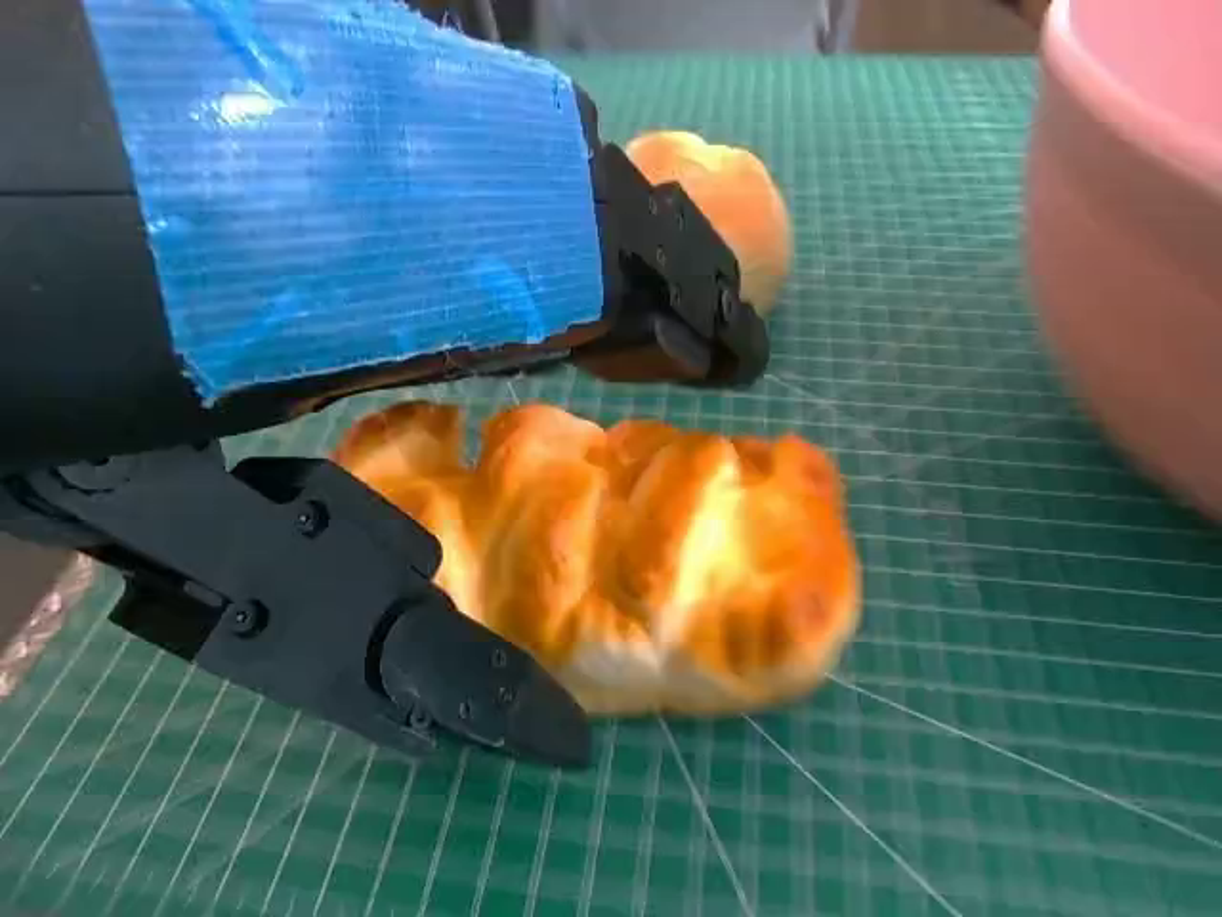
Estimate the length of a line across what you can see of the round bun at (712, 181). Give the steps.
True size ≈ 5.5 cm
Endpoints: (672, 131), (787, 273)
Size in pixels = √((787 − 672)² + (273 − 131)²) = 183 px
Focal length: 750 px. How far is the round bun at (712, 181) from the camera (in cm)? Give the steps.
Depth = focal length × true size ÷ size in pixels = 750 × 5.5 ÷ 183 = 22.5 cm
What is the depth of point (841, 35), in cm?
100.5
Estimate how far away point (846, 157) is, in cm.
31.8
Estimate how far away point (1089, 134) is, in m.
0.13
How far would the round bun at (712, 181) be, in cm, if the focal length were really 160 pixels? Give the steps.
Depth = focal length × true size ÷ size in pixels = 160 × 5.5 ÷ 183 = 4.8 cm
